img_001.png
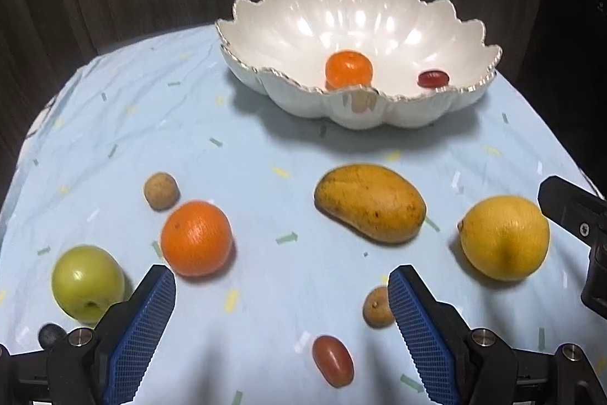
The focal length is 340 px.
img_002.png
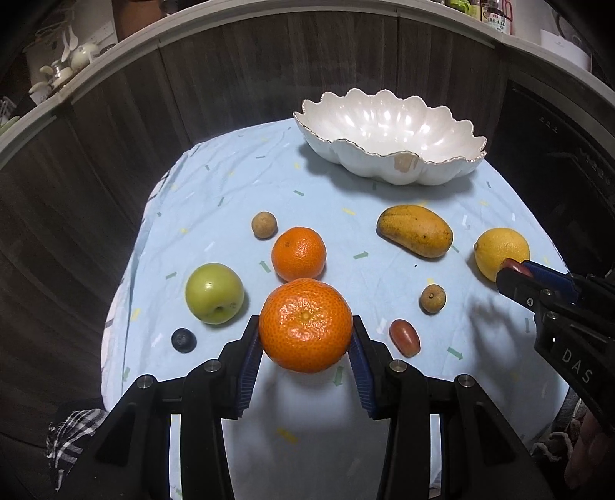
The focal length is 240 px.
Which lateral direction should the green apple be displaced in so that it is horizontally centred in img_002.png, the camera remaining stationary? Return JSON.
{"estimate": "right"}
